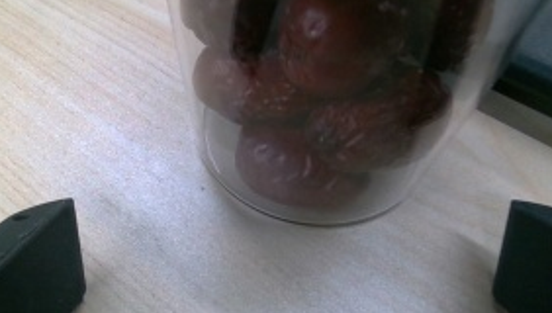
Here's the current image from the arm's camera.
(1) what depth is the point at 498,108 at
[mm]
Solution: 125 mm
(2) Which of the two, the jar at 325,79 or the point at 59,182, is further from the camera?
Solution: The point at 59,182
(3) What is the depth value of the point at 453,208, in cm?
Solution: 10.8 cm
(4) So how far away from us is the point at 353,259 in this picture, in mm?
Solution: 99 mm
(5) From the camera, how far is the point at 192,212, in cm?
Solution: 10.3 cm
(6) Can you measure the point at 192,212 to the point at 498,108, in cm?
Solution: 9.0 cm
